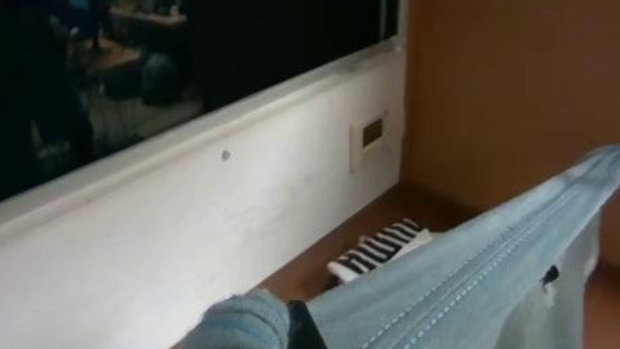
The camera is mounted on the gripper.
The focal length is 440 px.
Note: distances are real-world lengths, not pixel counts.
The estimated distance from point 396,113 to point 16,40 is 84.7cm.
Seen from the camera, of point 16,40 and point 525,38 the further one is point 525,38.
Point 396,113 is at a depth of 112.9cm.
